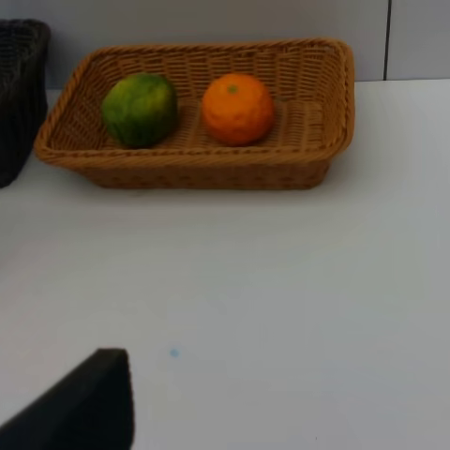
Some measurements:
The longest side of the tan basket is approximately 293 millimetres.
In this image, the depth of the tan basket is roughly 514 millimetres.
